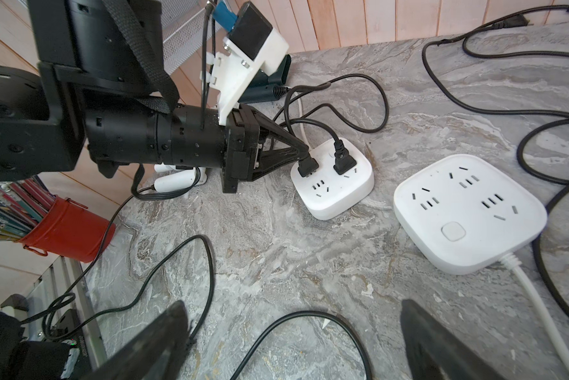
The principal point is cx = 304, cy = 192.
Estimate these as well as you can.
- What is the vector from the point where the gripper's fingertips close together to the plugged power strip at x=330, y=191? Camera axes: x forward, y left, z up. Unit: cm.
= [17.8, -4.4, 4.8]
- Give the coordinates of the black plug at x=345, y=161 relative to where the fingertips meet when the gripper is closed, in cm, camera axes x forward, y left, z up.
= [17.6, -6.2, 8.4]
